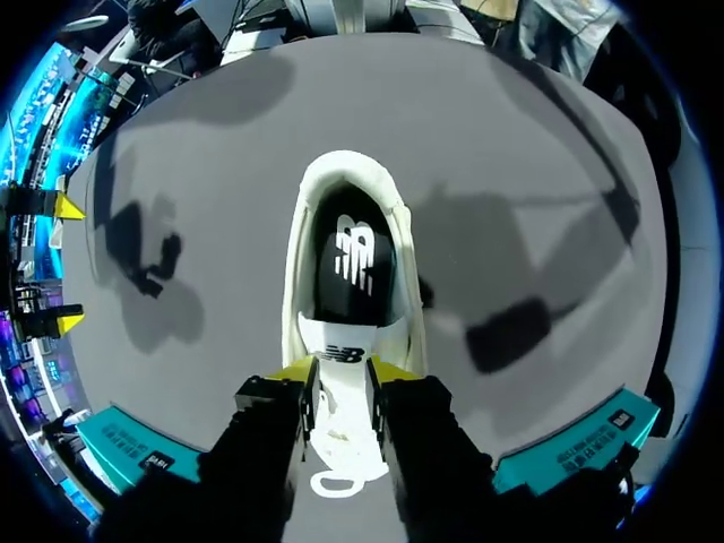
Prompt: please estimate depth for the spot at (421,209)
I need it in inches. Digits only.
Response: 8.5

Prompt: Quick sanity check: the spot at (295,123) more than 5 inches out from the camera?
Response: yes

Prompt: Compute the depth of the spot at (174,344) in camera coordinates. I need it in inches. Digits only.
Response: 9.4

Prompt: How far is it from the spot at (192,226) over to the spot at (252,98), in inches? Digits only.
Response: 6.9

Prompt: How far is the spot at (174,344) from the spot at (250,334), in inches? Digits only.
Response: 5.1

